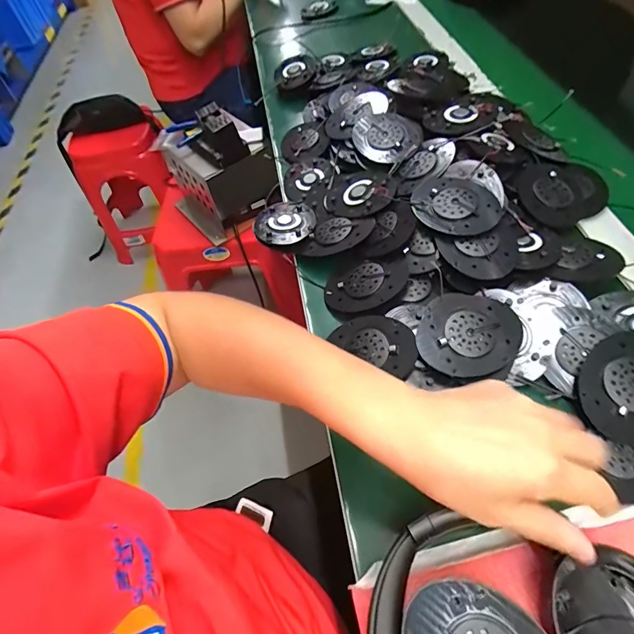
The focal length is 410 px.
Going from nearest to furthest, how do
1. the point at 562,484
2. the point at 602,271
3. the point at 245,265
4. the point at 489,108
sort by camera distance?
1. the point at 562,484
2. the point at 602,271
3. the point at 489,108
4. the point at 245,265

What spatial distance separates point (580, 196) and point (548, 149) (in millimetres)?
77

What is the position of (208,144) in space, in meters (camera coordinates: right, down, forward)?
(-0.199, -0.317, 0.764)

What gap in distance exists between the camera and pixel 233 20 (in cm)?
100.9

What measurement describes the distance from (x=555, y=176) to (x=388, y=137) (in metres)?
0.184

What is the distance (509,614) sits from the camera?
9.18 inches

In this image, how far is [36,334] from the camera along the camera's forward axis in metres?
0.242

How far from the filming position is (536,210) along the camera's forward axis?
1.386 feet

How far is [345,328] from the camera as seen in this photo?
1.268 ft

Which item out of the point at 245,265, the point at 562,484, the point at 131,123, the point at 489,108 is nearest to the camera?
the point at 562,484

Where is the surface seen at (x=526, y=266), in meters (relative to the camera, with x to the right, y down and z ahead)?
(0.192, -0.046, 0.379)

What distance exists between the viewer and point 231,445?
0.775 metres

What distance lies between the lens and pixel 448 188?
41.1 cm

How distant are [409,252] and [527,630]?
298 mm

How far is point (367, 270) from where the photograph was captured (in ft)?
1.332

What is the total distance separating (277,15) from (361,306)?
0.993 metres

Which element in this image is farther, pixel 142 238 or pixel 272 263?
pixel 142 238

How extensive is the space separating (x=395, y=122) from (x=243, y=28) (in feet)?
2.683

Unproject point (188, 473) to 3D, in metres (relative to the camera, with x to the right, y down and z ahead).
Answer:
(-0.235, 0.286, 0.756)

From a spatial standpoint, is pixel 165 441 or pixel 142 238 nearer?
pixel 165 441

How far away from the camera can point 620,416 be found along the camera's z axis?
30.4cm

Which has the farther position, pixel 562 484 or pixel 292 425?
pixel 292 425

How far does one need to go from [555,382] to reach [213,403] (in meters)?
0.575
